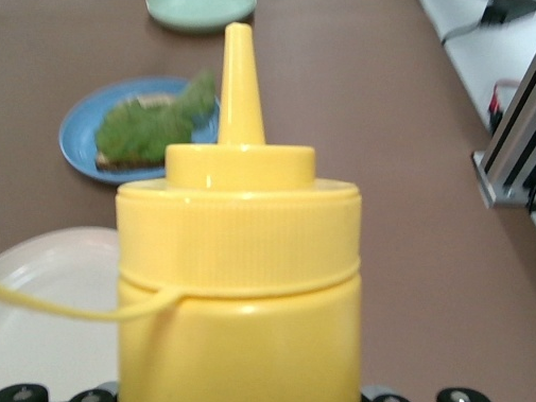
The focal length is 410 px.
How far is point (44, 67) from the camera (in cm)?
63.2
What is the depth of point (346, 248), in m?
0.084
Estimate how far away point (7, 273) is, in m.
0.375
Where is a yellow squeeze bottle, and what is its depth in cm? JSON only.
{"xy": [240, 373], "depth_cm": 7.7}
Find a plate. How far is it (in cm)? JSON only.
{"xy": [80, 126], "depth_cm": 50.8}
